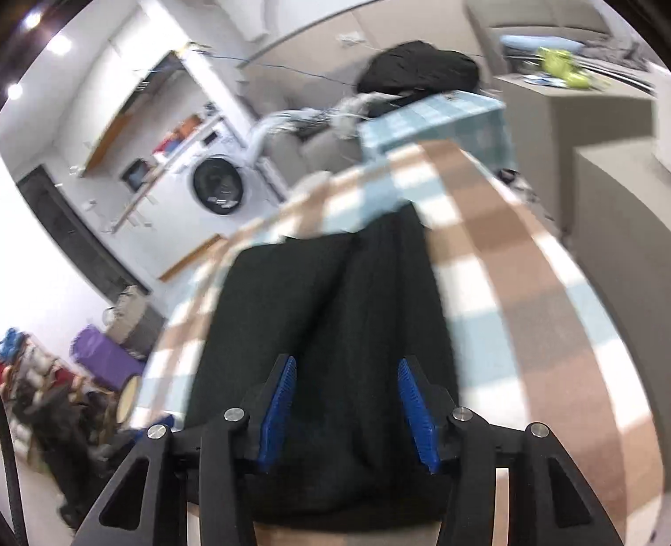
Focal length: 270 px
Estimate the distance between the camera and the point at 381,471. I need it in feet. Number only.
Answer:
0.4
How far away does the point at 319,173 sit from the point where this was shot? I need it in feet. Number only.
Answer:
5.4
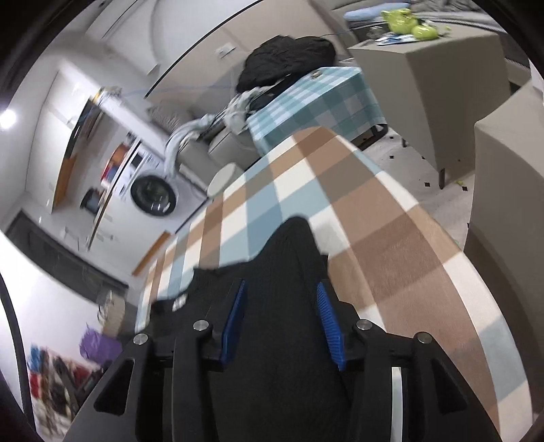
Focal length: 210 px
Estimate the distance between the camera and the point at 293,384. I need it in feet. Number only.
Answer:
0.5
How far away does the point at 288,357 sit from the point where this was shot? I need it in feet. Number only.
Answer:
0.5
